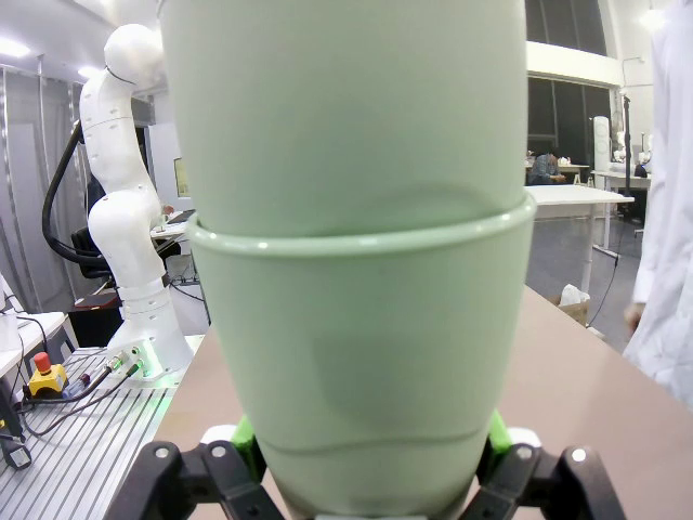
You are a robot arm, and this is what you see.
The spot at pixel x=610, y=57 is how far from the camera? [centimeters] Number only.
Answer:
484.5
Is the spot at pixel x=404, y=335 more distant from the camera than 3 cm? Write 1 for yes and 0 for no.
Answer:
1
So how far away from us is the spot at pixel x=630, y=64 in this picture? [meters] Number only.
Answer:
4.465
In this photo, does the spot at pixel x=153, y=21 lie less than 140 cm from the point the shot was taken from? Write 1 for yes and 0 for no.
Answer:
0
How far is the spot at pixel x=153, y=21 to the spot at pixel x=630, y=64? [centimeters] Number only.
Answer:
682.2
